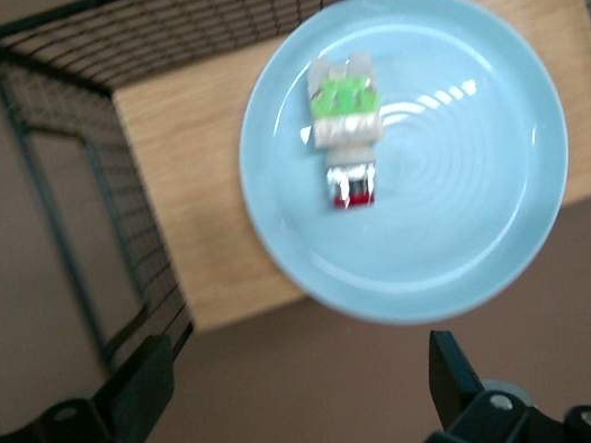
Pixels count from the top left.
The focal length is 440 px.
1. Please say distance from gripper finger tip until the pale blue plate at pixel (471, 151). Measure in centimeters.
15.6 cm
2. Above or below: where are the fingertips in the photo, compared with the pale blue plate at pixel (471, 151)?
below
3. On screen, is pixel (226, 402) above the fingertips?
no
